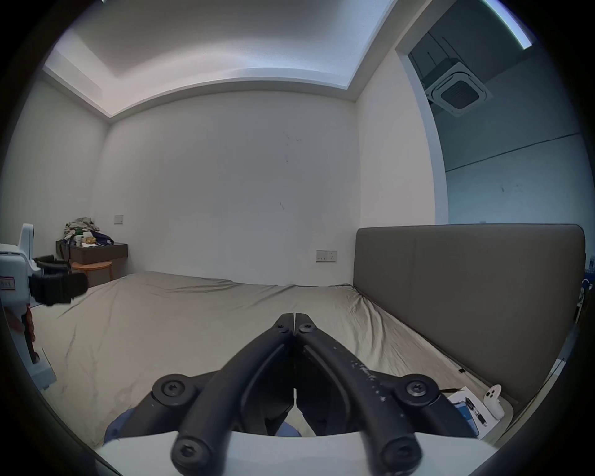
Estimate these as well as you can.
Q1. Say the depth of pixel 268,156. I need it in cm. Digits only.
A1. 137.2

Q2. Guess how far pixel 349,296 is from the lens. I need it in cm. Digits only.
A2. 118.8

Q3. Pixel 155,156 closer than pixel 438,261?
A3. No

Q4. What's the camera depth reading for pixel 222,289, in cm? Digits only.
A4. 117.2

Q5. Measure how far pixel 438,261 and pixel 155,156 are from each other. I need it in cm. Digits only.
A5. 230.1

